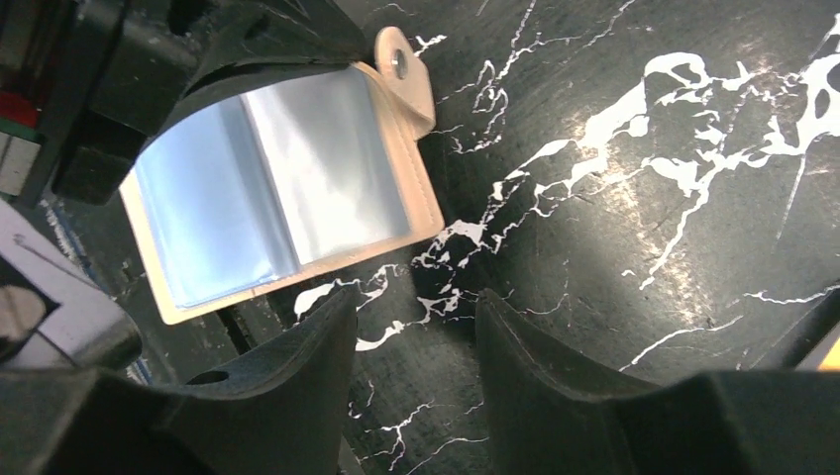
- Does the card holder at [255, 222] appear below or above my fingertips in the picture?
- Above.
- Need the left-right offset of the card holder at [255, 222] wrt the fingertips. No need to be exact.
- Left: 8 centimetres.
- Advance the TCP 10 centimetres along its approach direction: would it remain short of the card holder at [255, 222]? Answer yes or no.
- No.
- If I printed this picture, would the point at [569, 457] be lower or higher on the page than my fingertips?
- Lower.
